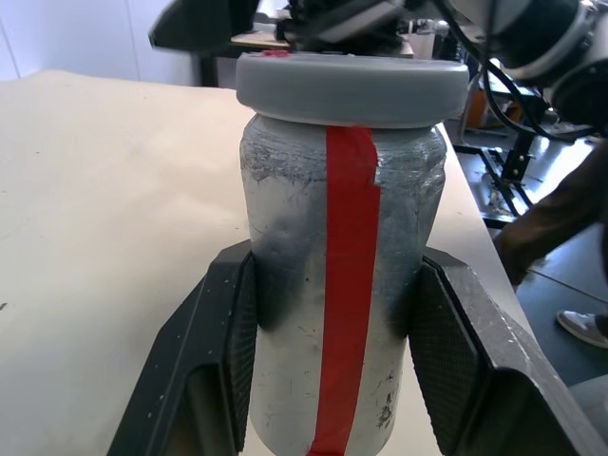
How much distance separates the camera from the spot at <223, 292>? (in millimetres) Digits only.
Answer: 72
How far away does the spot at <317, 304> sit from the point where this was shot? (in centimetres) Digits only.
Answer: 7.7
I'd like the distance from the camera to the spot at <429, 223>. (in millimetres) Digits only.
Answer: 78
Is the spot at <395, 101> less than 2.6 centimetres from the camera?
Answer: No.
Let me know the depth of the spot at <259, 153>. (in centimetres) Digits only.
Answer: 7.3
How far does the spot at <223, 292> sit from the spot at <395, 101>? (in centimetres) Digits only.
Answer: 4.7
